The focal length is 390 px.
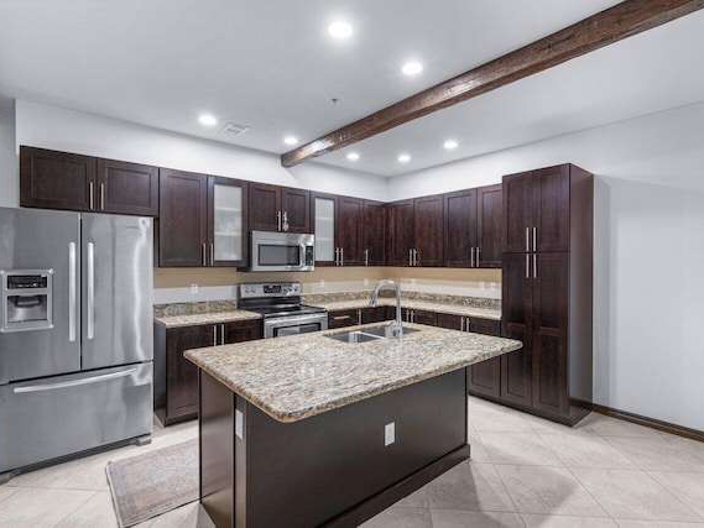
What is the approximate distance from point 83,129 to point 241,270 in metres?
1.96

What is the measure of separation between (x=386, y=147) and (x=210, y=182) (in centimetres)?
198

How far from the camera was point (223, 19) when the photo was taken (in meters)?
2.15

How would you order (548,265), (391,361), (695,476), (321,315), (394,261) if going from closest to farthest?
(391,361)
(695,476)
(548,265)
(321,315)
(394,261)

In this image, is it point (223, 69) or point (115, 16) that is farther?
point (223, 69)

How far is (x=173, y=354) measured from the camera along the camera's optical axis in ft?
11.5

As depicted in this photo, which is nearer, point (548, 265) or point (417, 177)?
point (548, 265)

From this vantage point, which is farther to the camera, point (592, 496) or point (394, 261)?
point (394, 261)

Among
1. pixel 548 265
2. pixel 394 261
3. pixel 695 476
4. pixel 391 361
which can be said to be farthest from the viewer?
pixel 394 261

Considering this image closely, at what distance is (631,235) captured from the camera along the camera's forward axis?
3.52 meters

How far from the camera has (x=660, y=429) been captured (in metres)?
3.31

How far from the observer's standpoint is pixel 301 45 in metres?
2.37

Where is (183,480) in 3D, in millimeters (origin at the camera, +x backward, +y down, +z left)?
(-2630, 1456, 1129)

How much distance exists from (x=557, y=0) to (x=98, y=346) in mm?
3729

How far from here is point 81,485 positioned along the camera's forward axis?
2600 mm

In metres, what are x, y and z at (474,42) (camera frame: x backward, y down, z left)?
(-2.30, -1.33, -0.74)

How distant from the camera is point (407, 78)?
277 cm

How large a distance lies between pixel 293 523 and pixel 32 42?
10.4 ft

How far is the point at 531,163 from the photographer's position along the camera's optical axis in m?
4.25

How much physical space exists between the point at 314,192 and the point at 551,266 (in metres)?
2.86

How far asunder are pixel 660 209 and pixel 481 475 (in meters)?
2.78

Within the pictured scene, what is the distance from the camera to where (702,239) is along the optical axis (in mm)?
3125

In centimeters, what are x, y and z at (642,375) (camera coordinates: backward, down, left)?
(-344, 102, -266)
